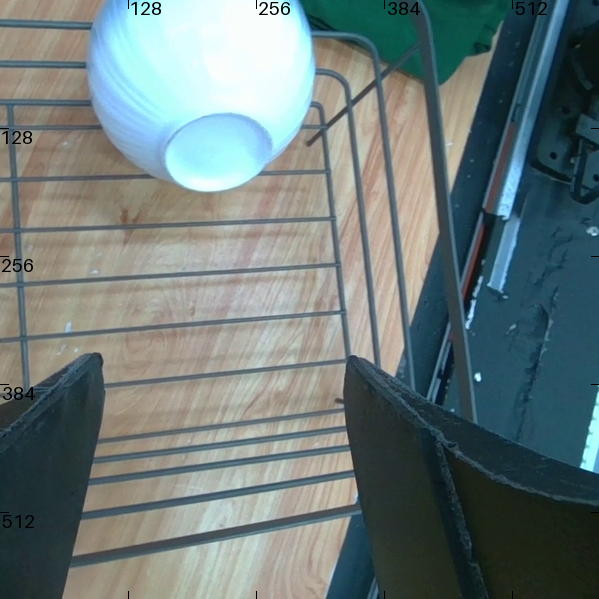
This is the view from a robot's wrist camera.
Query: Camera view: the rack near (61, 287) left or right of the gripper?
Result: left
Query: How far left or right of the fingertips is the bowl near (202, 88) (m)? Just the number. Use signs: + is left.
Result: 0.011
